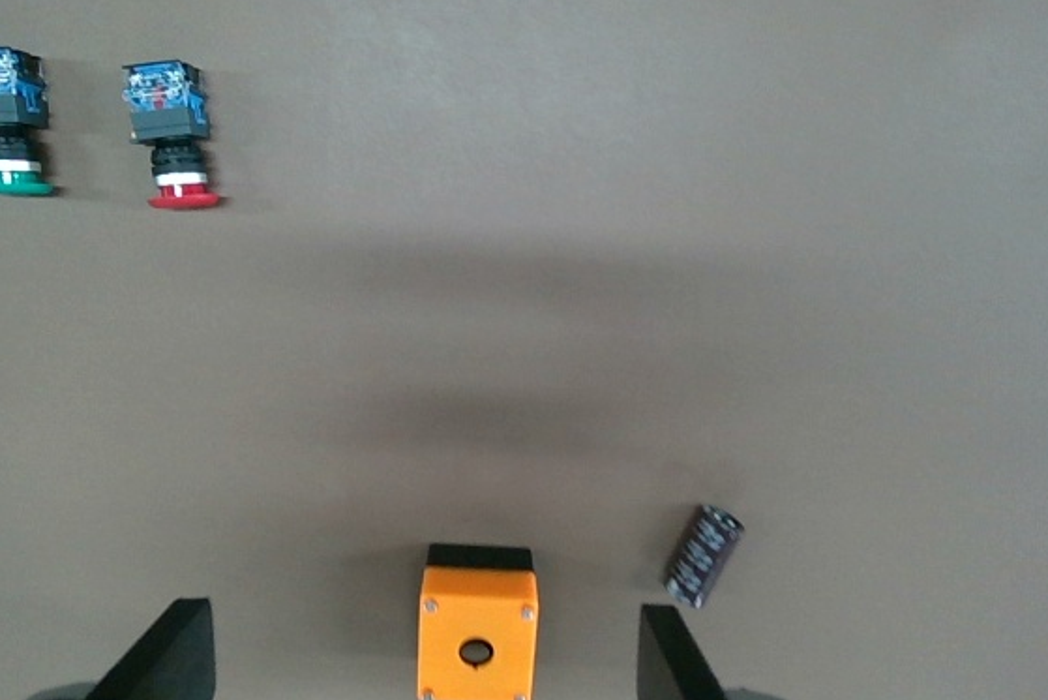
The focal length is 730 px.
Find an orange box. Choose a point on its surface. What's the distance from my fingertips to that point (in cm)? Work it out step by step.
Where the fingertips would meet: at (433, 622), depth ~ 16.4 cm
Orange box: at (479, 608), depth ~ 44.1 cm
Ahead = object depth - fingertip depth = 44.1 - 16.4 = 27.7 cm
Right of the fingertips ~ 1.0 cm
Down from the fingertips ~ 9.3 cm
Total distance = sqrt(ahead**2 + right**2 + down**2) = sqrt(27.7**2 + 1.0**2 + 9.3**2) = 29.2 cm
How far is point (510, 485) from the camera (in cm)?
48.5
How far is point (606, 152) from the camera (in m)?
0.427
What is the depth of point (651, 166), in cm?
42.9
